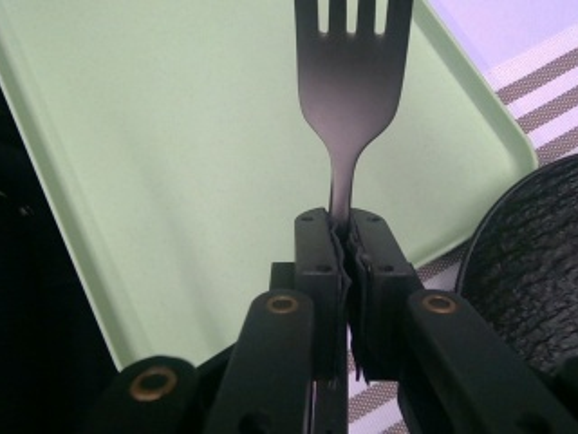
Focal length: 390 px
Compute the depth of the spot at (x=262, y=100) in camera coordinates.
roughly 25.6 centimeters

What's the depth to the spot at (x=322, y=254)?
roughly 8.6 centimeters

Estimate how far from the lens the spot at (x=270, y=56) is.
roughly 26.3 centimeters

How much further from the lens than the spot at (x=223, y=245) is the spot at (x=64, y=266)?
roughly 3.9 centimeters

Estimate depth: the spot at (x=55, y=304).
roughly 26.6 centimeters

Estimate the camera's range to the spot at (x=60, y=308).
roughly 26.5 centimeters

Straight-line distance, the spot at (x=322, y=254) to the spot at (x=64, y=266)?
roughly 25.1 centimeters

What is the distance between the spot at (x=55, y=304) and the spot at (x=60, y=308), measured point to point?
roughly 0.5 centimeters

